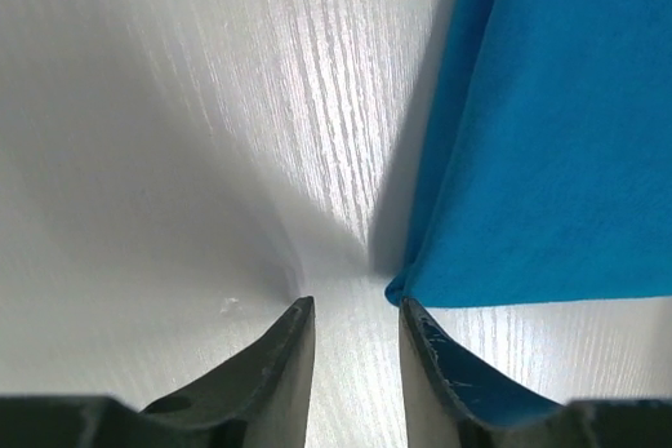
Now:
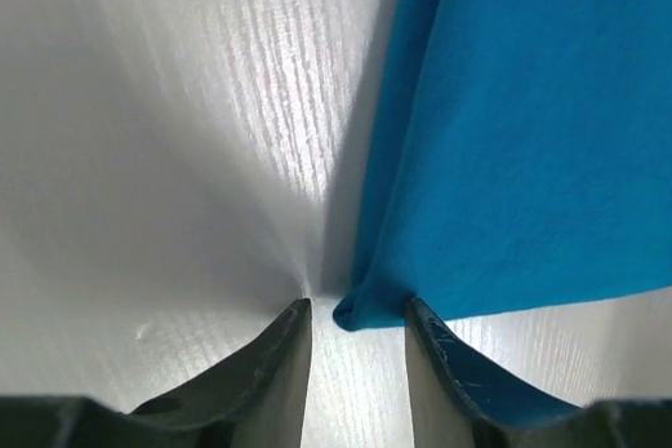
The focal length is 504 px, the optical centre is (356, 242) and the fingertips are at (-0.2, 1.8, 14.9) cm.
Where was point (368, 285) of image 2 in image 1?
[419, 263]
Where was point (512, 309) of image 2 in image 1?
[559, 299]
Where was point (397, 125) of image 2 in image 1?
[452, 111]
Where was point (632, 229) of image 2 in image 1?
out of view
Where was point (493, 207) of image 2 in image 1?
[542, 191]
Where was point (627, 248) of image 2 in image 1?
out of view
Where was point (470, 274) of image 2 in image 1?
[518, 258]
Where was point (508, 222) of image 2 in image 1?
[557, 208]
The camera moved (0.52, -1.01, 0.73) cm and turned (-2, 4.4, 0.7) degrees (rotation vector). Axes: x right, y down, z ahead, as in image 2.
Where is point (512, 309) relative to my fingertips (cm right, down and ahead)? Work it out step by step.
Same point in image 1: (559, 299)
Lens distortion: small
Corrected for the turn = (559, 299) rotated by (2, -4.4, -0.7) degrees = (515, 278)
Disparity in y = 278 - 309 = -31 px
Pixels from centre = 278 - 242 = 36 px
Depth = (focal length * move down - pixels from centre * move ahead) / disparity = (504 * (-1.01) - 36 * 0.73) / (-31) = (-509.04 - 26.28) / (-31) = -535.32 / (-31) = 17.3 cm
Right of the camera = (x - centre x) * depth / focal length = (512 - 356) * 17.3 / 504 = 5.4 cm
Down from the camera = (y - centre y) * depth / focal length = (309 - 242) * 17.3 / 504 = 2.3 cm
From the fingertips = (right, down, depth) - fingertips = (5.4, 2.3, 17.3) - (-0.2, 1.8, 14.9) = (5.6, 0.5, 2.4) cm
Would the fingertips close on that exact spot? no
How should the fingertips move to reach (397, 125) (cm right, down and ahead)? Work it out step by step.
Same point in image 1: (452, 111)
Lens distortion: small
Corrected for the turn = (452, 111) rotated by (2, -4.4, -0.7) degrees = (411, 93)
Disparity in y = 93 - 125 = -32 px
Pixels from centre = 93 - 242 = -149 px
Depth = (focal length * move down - pixels from centre * move ahead) / disparity = (504 * (-1.01) - (-149) * 0.73) / (-32) = (-509.04 - (-108.77)) / (-32) = -400.27 / (-32) = 12.5 cm
Right of the camera = (x - centre x) * depth / focal length = (397 - 356) * 12.5 / 504 = 1.0 cm
Down from the camera = (y - centre y) * depth / focal length = (125 - 242) * 12.5 / 504 = -2.9 cm
From the fingertips = (right, down, depth) - fingertips = (1.0, -2.9, 12.5) - (-0.2, 1.8, 14.9) = (1.2, -4.7, -2.4) cm
Would the fingertips close on that exact spot? no
